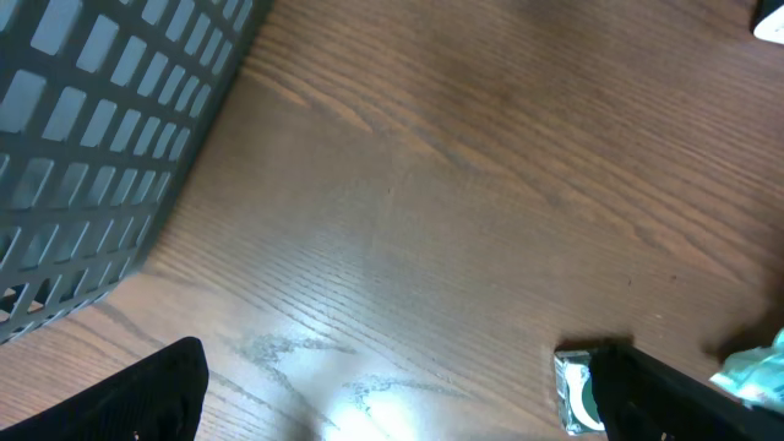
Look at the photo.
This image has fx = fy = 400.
Operator: How far do I shift left or right to line up with the mint-green plastic packet (inches)? Round it. Count right as positive.
Robot: 11
Operator: Robot, how far forward along the gripper's pointing direction is the mint-green plastic packet from your fingertips (inches)? Round it.
Robot: 6
